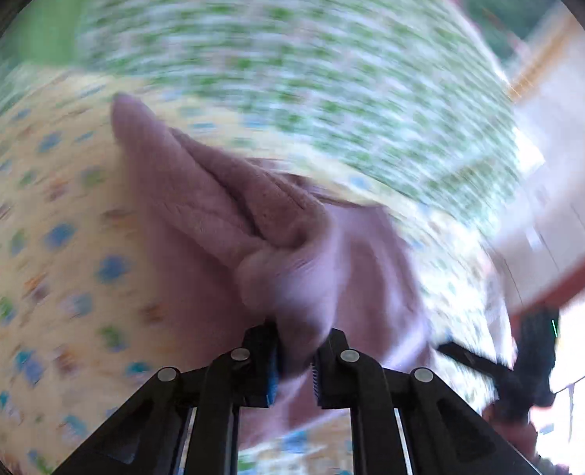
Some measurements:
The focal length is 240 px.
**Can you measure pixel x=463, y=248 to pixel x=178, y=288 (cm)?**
70.5 cm.

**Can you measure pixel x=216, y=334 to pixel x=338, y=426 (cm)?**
18.2 cm.

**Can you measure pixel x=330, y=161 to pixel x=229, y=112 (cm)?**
20.4 cm.

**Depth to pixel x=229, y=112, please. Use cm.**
33.7 cm.

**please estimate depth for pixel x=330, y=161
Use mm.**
435 mm.

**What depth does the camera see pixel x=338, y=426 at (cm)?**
21.6 cm.

